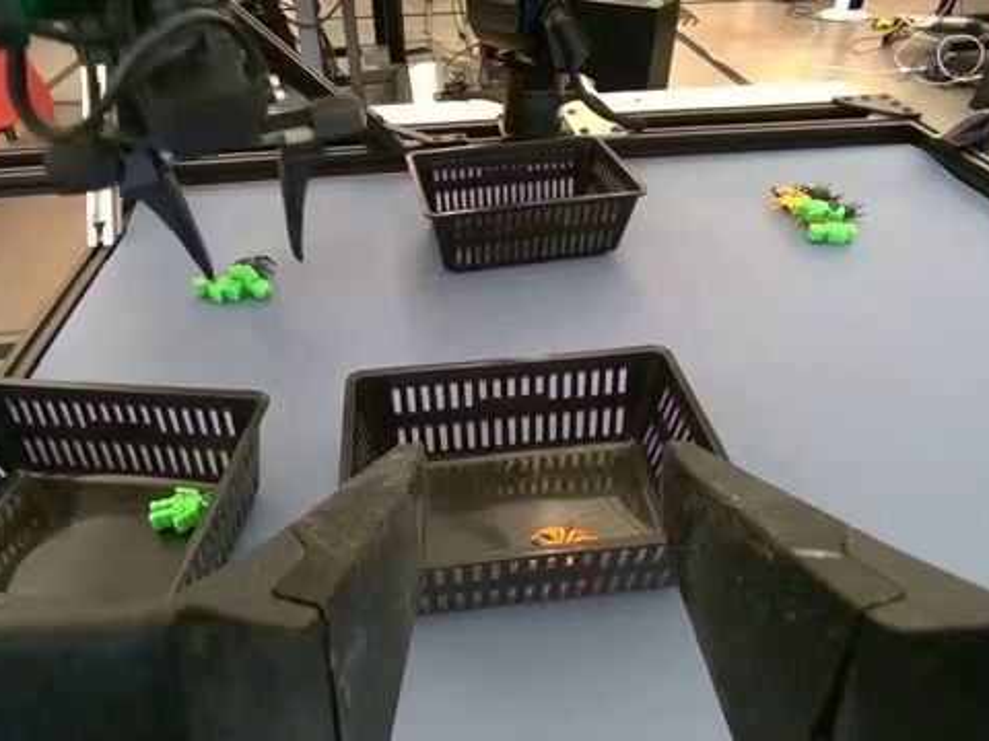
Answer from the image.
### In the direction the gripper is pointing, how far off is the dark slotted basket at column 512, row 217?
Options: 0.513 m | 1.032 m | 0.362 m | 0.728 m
0.362 m

